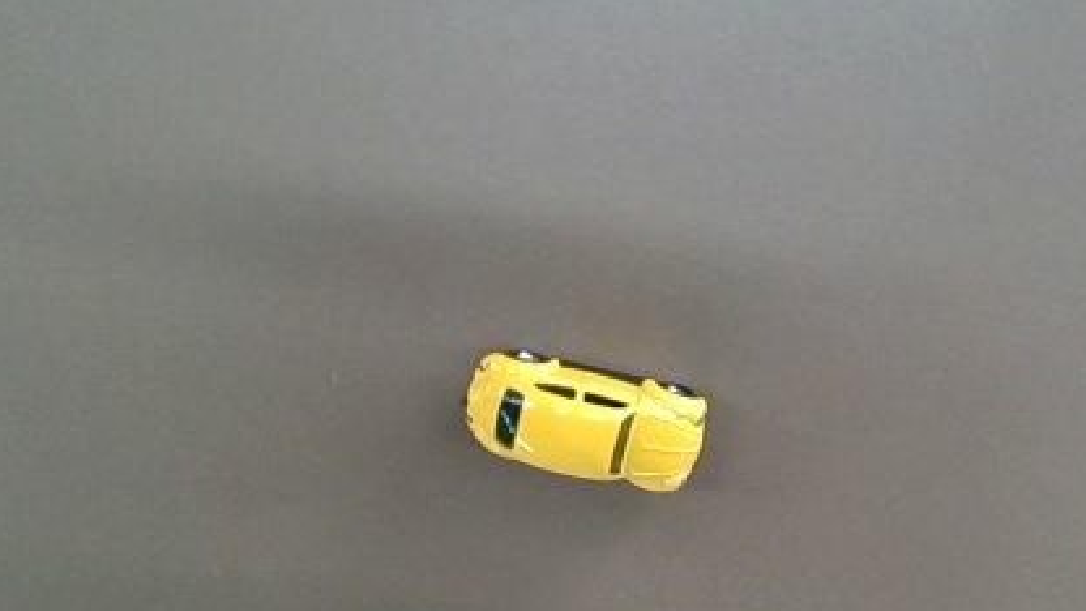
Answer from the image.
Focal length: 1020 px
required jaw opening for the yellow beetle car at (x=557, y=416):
4.8 centimetres
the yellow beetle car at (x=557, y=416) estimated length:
10.1 centimetres
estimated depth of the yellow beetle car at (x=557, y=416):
41.4 centimetres
